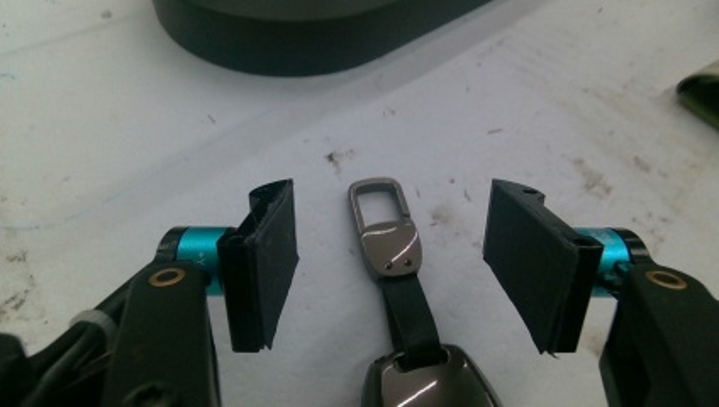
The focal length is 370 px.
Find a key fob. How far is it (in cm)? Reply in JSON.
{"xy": [450, 384], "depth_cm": 9.8}
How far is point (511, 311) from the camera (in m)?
0.129
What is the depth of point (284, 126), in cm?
16.7
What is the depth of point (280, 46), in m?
0.169
